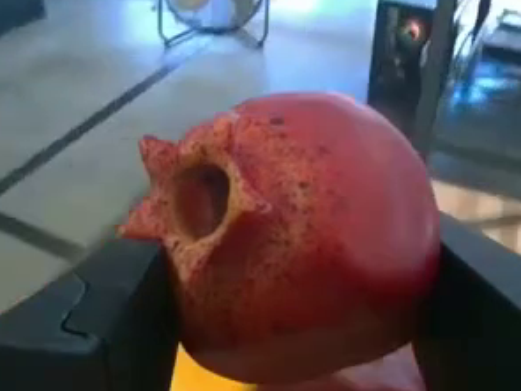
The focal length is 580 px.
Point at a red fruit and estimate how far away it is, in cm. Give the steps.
Location: (286, 209)
Edge pixels: (241, 105), (329, 370)
Size in pixels = √((329 − 241)² + (370 − 105)²) = 279 px
True size ≈ 3.9 cm
Depth = focal length × true size ÷ size in pixels = 580 × 3.9 ÷ 279 = 8.1 cm
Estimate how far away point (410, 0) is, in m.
2.161
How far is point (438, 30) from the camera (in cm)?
165.0
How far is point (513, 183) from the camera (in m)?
1.925
